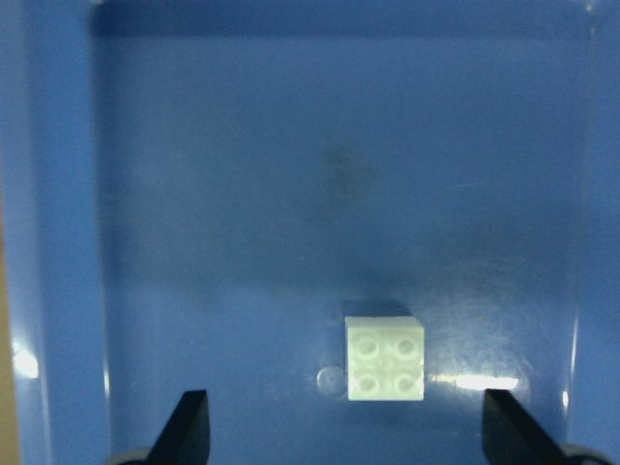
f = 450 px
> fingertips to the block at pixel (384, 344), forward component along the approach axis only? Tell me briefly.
I'd say 0.056 m.
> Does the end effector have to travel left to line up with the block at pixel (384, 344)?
no
